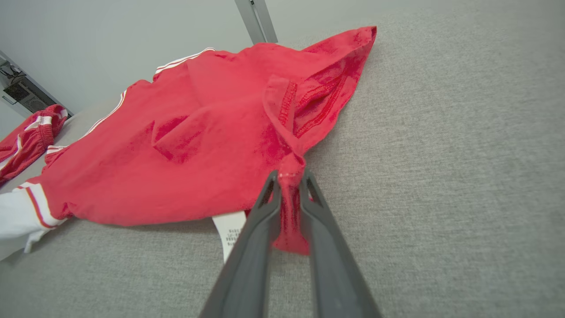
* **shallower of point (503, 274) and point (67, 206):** point (503, 274)
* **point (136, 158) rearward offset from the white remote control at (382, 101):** no white remote control in view
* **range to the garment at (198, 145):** 0.181 meters
